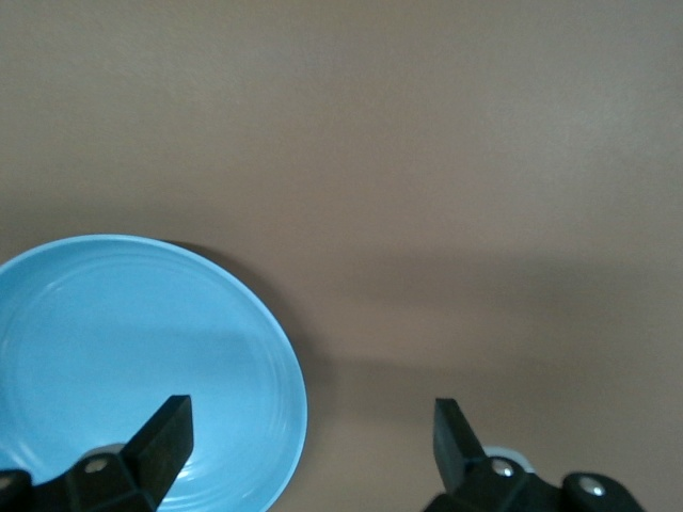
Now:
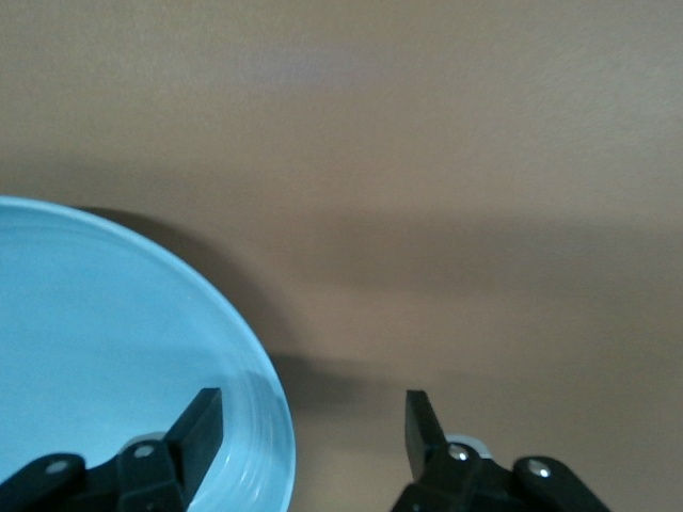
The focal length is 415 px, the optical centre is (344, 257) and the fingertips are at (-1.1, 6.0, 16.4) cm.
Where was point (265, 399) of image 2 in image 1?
[286, 376]
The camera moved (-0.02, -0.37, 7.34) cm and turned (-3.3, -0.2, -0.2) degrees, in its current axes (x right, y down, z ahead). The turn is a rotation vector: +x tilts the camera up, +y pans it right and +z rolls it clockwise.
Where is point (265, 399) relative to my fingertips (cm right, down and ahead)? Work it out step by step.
In image 1: (286, 376)
Lens distortion: small
With the camera's turn undone = (286, 376) rotated by (3.3, 0.2, 0.2) degrees = (288, 350)
Parallax in y = 350 - 399 = -49 px
Pixels from centre = 350 - 257 = 93 px
Depth = (focal length * move down - pixels from centre * move ahead) / parallax = (415 * (-0.37) - 93 * 7.34) / (-49) = (-153.55 - 682.62) / (-49) = -836.17 / (-49) = 17.1 cm
Right of the camera = (x - centre x) * depth / focal length = (265 - 344) * 17.1 / 415 = -3.3 cm
Down from the camera = (y - centre y) * depth / focal length = (399 - 257) * 17.1 / 415 = 5.9 cm
From the fingertips = (right, down, depth) - fingertips = (-3.3, 5.9, 17.1) - (-1.1, 6.0, 16.4) = (-2.2, -0.1, 0.7) cm
Between the fingers? maybe
